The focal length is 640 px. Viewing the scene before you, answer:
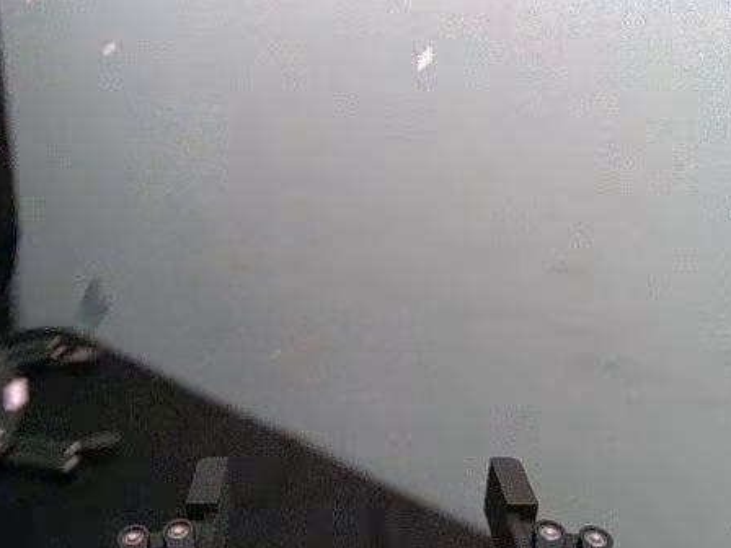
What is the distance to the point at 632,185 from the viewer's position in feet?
1.376

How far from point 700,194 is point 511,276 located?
0.134 metres

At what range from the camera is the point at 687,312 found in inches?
16.16

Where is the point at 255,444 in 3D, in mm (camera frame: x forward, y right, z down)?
(609, -105, 163)

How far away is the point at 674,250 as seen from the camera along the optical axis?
0.410m

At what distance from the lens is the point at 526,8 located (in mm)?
443

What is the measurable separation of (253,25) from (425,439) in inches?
15.99

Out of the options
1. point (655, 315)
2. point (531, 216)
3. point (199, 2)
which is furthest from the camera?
point (199, 2)

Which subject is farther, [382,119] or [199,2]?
[199,2]

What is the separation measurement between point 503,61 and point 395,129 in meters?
0.101

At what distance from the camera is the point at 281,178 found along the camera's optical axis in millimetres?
602

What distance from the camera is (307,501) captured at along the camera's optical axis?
528 mm

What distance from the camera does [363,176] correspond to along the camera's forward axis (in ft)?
1.790

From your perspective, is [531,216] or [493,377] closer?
[531,216]

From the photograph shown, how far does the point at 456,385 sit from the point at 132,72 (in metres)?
0.505

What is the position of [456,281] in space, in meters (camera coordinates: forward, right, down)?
(0.507, 0.070, 0.006)

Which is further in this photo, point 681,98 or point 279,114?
point 279,114

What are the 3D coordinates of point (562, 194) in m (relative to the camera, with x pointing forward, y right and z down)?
(0.447, 0.134, -0.054)

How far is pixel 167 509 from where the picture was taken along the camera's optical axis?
499 millimetres

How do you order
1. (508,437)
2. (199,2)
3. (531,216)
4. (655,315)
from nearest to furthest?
(655,315), (531,216), (508,437), (199,2)

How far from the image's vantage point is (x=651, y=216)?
41.5cm

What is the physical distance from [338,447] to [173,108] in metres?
0.396

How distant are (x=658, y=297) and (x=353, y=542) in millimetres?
278
